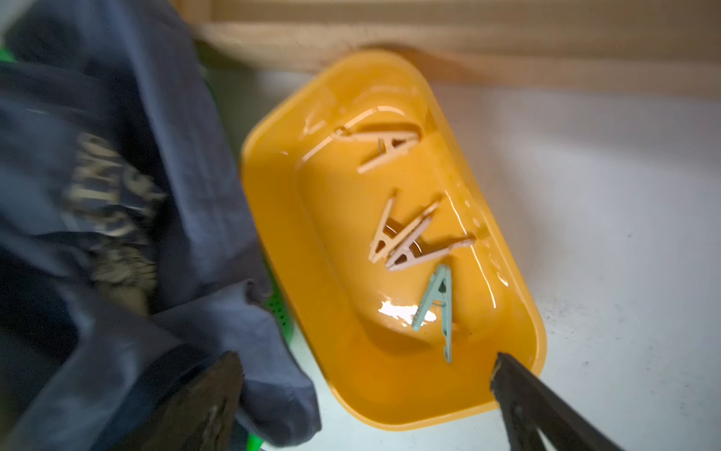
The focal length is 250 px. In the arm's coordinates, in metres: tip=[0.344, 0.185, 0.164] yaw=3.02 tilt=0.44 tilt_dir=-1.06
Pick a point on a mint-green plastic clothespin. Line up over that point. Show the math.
Mint-green plastic clothespin: at (439, 292)
Spot straight below the gripper: (406, 266)
Offset right in the picture ≈ 0.030 m
Offset up in the picture ≈ -0.021 m
Picture right, in the arm's axes = (cos(yaw), sin(yaw)) = (cos(3.02), sin(3.02)) = (-0.993, 0.121)
Picture up, in the arm's axes = (-sin(yaw), cos(yaw)) = (-0.121, -0.993)
Move = offset right × picture right + offset up × picture up = 0.030 × (-0.993, 0.121) + (-0.021) × (-0.121, -0.993) = (-0.027, 0.024) m
Target = tip + move = (0.344, 0.185) + (-0.027, 0.024) = (0.317, 0.209) m
Distance to move = √((-0.027)² + 0.024²) = 0.036 m
Lined up before moving (within 0.02 m)? 0.036 ≥ 0.02, so no
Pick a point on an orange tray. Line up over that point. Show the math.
Orange tray: at (316, 204)
Spot straight below the gripper: (406, 266)
Offset right in the picture ≈ -0.091 m
Offset up in the picture ≈ 0.051 m
Picture right, in the arm's axes = (cos(yaw), sin(yaw)) = (cos(3.02), sin(3.02)) = (-0.993, 0.121)
Picture up, in the arm's axes = (-sin(yaw), cos(yaw)) = (-0.121, -0.993)
Move = offset right × picture right + offset up × picture up = -0.091 × (-0.993, 0.121) + 0.051 × (-0.121, -0.993) = (0.084, -0.062) m
Target = tip + move = (0.344, 0.185) + (0.084, -0.062) = (0.428, 0.123) m
Distance to move = √(0.084² + (-0.062)²) = 0.104 m
Lined up before moving (within 0.02 m)? 0.104 ≥ 0.02, so no
